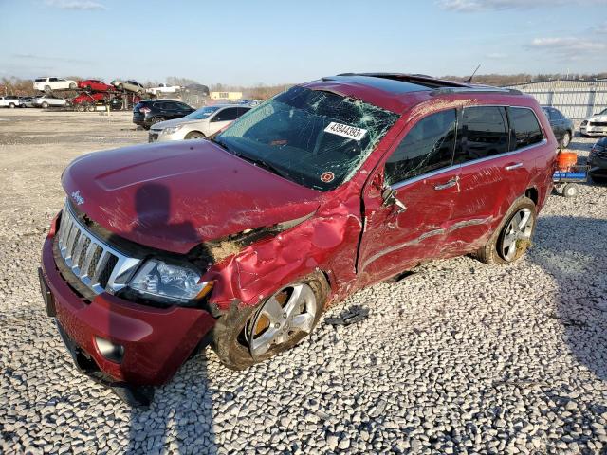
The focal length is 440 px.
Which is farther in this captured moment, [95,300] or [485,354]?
[485,354]

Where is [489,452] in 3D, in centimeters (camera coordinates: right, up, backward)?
(101, -122, -237)

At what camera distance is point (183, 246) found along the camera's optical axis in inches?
89.0

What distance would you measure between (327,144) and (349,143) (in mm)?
170

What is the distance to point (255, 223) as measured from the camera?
2.50 meters

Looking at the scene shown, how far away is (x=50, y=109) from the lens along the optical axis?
128 ft

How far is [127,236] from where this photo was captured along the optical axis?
2.30m

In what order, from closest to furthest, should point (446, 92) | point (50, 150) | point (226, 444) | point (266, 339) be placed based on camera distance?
point (226, 444) < point (266, 339) < point (446, 92) < point (50, 150)

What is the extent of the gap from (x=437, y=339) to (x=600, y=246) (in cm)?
352

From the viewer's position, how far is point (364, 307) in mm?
3812

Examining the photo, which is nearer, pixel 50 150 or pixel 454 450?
pixel 454 450

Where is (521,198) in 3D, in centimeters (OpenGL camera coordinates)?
(231, 31, -464)

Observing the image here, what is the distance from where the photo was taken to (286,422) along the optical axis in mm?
2494

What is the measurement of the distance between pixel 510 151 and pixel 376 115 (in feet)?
5.86

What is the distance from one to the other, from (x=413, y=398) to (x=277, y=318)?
100 cm

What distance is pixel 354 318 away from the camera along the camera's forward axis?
364cm

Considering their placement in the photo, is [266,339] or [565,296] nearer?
[266,339]

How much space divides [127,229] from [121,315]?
0.45 m

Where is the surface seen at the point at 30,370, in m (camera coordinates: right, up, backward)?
(-1.76, -0.92, -2.82)

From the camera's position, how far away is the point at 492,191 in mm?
4156

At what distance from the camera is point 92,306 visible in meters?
2.35

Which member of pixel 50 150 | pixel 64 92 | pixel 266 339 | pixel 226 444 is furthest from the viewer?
pixel 64 92

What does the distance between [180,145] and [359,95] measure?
1.55m
